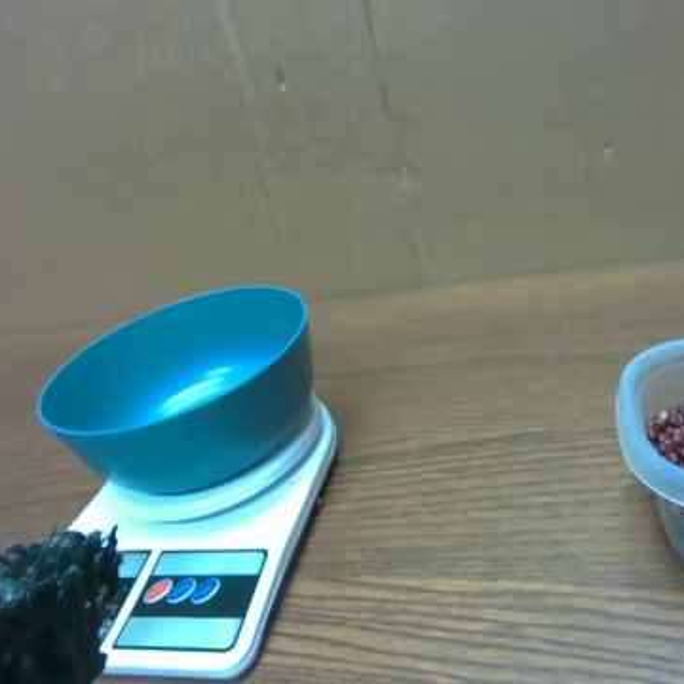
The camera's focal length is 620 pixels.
From where the picture was taken, the white scale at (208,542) is about 34 centimetres away.
Depth-wise, along the approach, the blue bowl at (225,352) lies in front of the fingers by 33 centimetres.
With respect to the gripper tips, the lateral displacement of the white scale is 12 centimetres left.
